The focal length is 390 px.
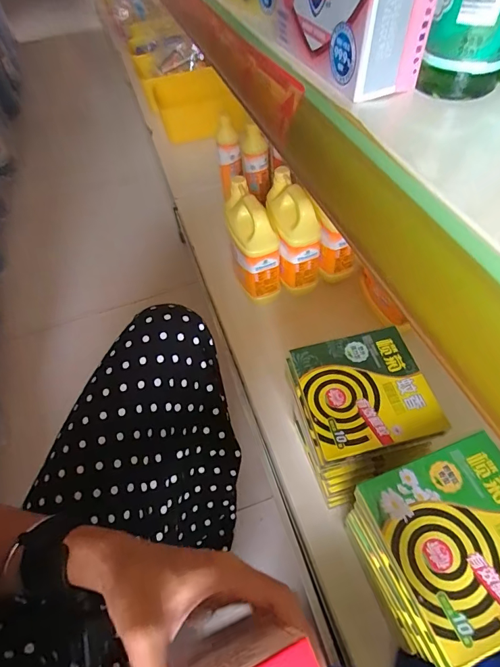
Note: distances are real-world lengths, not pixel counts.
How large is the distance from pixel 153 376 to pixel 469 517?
32.8 cm

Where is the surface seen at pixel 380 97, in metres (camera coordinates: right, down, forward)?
(0.066, -0.119, 0.198)

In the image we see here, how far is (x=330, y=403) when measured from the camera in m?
0.438

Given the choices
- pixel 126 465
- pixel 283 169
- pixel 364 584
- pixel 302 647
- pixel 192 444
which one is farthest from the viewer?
pixel 283 169

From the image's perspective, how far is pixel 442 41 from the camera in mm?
178

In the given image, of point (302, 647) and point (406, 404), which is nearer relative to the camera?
point (302, 647)

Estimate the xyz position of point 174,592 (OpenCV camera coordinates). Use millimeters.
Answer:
(-44, 152, 229)

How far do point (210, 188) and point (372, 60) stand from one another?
37.93 inches

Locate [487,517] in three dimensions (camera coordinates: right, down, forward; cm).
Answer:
(20.3, 15.7, 33.5)

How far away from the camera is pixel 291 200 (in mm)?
691

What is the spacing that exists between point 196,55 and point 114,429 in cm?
130.9

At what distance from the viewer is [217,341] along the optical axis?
774 mm

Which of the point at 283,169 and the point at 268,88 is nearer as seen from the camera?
the point at 268,88

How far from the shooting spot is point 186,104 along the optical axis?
4.113 ft

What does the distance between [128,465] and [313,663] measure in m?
0.279

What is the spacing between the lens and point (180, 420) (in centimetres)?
43.7

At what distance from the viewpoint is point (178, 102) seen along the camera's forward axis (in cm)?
124.9

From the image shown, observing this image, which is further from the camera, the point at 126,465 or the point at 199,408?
the point at 199,408

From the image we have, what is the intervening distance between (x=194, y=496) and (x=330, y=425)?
0.186 m

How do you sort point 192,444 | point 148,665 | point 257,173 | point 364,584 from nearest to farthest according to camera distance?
point 148,665, point 192,444, point 364,584, point 257,173

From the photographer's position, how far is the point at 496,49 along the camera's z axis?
174mm

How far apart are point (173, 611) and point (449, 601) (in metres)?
0.220

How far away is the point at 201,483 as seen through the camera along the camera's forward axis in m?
0.472
